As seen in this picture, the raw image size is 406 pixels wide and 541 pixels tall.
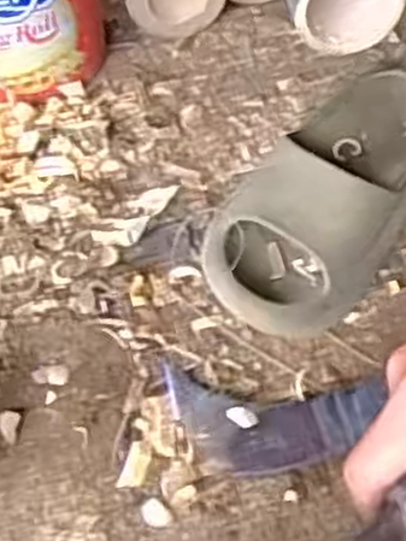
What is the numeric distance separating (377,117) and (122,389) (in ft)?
0.880

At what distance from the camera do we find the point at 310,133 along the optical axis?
637 millimetres

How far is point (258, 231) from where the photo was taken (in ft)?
1.960

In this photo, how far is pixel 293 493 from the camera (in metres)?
0.507

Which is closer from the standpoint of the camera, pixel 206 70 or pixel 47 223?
pixel 47 223

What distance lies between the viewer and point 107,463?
1.723 ft

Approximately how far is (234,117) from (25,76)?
0.555 feet

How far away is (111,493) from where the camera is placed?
0.516 meters

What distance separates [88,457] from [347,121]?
0.966 feet

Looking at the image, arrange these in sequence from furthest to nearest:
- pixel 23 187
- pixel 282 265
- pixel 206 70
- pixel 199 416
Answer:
1. pixel 206 70
2. pixel 23 187
3. pixel 282 265
4. pixel 199 416

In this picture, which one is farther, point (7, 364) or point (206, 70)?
point (206, 70)

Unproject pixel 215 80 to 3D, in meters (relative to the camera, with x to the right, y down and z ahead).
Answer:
(0.010, -0.156, 0.730)

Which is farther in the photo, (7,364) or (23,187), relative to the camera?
(23,187)

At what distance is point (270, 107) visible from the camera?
0.702m

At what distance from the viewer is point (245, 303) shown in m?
0.562

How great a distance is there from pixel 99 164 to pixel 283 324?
8.24 inches

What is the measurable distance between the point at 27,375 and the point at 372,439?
0.274 m

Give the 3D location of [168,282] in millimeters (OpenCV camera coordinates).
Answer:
(-23, 7, 599)

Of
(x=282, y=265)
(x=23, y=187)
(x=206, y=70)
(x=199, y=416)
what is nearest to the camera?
(x=199, y=416)

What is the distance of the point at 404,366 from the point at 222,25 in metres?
0.484

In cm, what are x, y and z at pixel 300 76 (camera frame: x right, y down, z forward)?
(8.0, -15.7, 72.1)

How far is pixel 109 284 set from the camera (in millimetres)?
601

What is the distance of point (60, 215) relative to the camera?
0.646 m
